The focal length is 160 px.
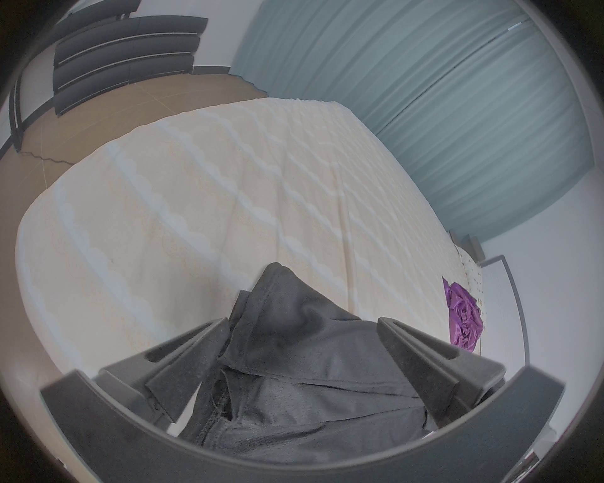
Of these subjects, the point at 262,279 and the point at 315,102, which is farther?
the point at 315,102

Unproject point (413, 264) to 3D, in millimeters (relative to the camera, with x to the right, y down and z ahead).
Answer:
(307, 63, 392)

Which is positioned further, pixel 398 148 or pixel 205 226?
pixel 398 148

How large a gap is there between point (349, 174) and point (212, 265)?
0.37 meters

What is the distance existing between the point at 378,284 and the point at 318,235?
0.14m

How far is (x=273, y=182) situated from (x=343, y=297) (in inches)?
7.38

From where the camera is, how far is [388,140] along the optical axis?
1.19m

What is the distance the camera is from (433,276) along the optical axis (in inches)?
18.38

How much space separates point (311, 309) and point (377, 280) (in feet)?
0.54

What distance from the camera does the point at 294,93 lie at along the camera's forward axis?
1.25 m

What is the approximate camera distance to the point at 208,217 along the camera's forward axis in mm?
154

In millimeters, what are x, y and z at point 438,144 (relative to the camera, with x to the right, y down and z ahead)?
(1175, -831, 1007)

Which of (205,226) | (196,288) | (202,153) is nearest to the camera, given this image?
(196,288)

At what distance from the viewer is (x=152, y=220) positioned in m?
0.12

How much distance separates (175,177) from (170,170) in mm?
11

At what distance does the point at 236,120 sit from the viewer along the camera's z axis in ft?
0.75

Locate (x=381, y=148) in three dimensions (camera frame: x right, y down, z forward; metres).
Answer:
(0.481, -0.562, 0.843)

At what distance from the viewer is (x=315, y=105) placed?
0.52m

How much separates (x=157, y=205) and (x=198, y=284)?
0.290 feet

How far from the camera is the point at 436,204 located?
1.34m

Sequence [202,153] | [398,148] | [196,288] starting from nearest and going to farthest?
[196,288] < [202,153] < [398,148]

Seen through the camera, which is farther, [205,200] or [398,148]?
[398,148]

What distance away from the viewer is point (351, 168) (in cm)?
41.1
